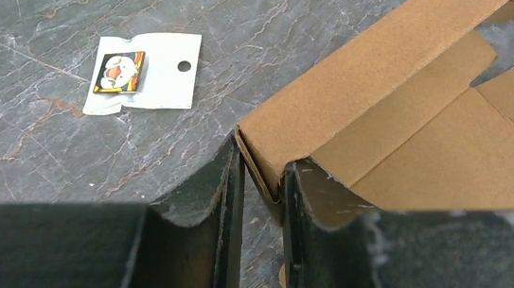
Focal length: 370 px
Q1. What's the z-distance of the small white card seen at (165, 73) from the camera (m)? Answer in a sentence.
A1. In this image, the depth of the small white card seen at (165, 73) is roughly 0.213 m.

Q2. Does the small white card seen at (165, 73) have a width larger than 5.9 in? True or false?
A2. False.

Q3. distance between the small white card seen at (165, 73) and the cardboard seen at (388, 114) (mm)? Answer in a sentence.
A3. Measured in 3D, the distance from the small white card seen at (165, 73) to the cardboard seen at (388, 114) is 126 mm.

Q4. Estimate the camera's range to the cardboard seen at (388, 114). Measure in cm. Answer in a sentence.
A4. The camera is separated from the cardboard seen at (388, 114) by 19.6 cm.

